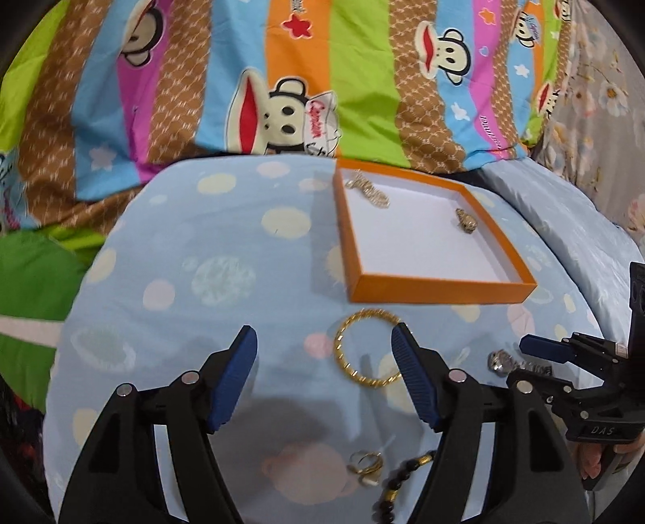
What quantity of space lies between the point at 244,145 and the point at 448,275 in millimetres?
374

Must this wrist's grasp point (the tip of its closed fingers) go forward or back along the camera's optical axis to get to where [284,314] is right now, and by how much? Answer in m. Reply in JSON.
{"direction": "forward", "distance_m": 0.042}

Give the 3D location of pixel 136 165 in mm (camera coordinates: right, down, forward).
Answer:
(-366, -190, 361)

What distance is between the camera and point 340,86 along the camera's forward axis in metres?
0.392

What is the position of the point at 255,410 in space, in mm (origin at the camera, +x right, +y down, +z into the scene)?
(-39, 87, 123)

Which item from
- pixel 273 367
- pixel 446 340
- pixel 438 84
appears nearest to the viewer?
pixel 273 367

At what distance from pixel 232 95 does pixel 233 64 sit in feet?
0.206

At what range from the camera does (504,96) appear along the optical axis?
1.675 ft

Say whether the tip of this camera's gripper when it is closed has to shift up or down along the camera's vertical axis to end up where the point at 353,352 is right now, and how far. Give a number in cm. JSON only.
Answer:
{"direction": "down", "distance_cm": 2.6}

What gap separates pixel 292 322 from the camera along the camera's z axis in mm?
169

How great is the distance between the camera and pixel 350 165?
31.3cm

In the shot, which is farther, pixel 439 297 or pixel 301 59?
pixel 301 59

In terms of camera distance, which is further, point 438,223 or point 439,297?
point 438,223

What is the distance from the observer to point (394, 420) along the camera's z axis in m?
0.127

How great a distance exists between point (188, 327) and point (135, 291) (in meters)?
0.063

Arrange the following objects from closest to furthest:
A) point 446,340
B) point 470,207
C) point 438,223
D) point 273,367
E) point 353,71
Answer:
point 273,367 < point 446,340 < point 438,223 < point 470,207 < point 353,71

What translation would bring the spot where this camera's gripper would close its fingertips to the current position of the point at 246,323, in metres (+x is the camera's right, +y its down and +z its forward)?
(-0.051, 0.008, 0.032)

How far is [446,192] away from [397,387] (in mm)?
306

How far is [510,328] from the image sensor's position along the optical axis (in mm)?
185

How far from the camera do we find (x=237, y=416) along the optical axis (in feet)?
0.386

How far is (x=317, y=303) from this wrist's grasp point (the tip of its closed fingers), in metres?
0.053

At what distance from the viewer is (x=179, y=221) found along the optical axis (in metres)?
0.224

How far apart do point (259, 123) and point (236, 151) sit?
0.208ft

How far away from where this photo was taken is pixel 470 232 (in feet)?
0.938

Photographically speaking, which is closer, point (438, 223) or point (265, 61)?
point (438, 223)

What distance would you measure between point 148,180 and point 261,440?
0.476 meters

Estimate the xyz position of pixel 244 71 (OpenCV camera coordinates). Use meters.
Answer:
(-0.132, -0.326, 0.317)
